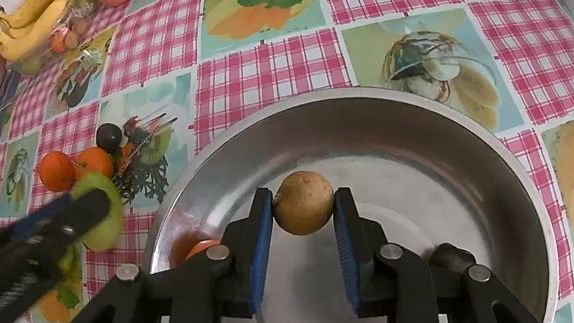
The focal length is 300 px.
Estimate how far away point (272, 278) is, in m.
0.160
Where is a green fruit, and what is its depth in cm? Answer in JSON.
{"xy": [104, 235], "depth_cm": 14.3}
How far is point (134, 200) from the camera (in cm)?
20.2
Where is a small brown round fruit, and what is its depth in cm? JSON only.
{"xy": [302, 208], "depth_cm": 11.0}
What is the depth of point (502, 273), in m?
0.124
